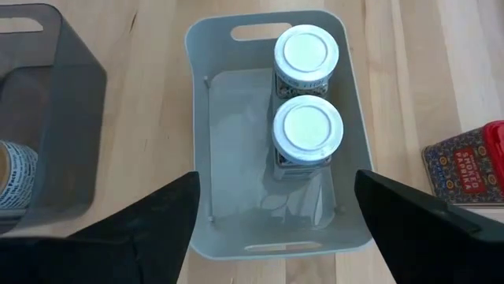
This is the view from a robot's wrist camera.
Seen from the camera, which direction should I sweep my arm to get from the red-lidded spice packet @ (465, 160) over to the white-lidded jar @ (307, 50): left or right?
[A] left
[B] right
[A] left
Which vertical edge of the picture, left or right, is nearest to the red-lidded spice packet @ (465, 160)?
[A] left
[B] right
[B] right
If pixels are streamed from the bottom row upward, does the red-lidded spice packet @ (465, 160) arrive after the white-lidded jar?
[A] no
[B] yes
[A] no
